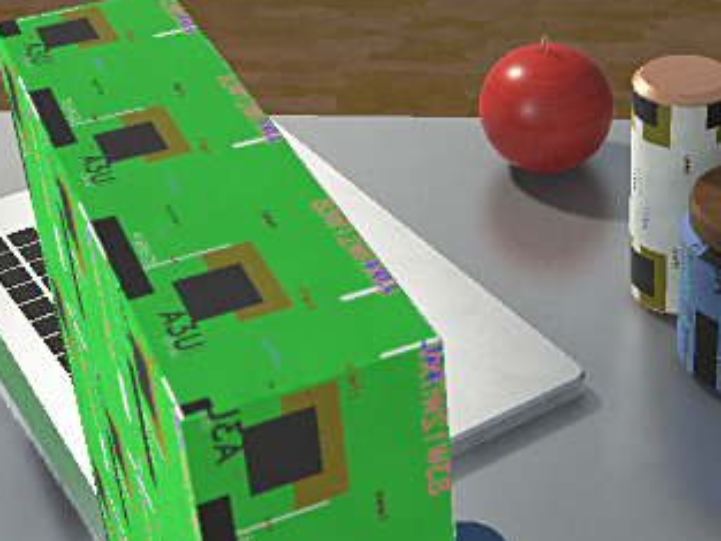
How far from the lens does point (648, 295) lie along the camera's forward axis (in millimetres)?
783

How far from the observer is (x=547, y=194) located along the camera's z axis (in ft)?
2.957

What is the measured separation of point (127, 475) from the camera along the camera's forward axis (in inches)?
15.76

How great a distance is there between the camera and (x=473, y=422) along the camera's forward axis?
71.0cm

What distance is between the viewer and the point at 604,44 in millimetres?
2883

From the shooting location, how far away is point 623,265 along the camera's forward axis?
2.722ft

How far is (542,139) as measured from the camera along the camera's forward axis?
2.885 feet

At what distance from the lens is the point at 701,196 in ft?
2.301

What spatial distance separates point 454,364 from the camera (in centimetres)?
74.8

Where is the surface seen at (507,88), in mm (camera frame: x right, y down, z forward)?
(89, -110, 883)
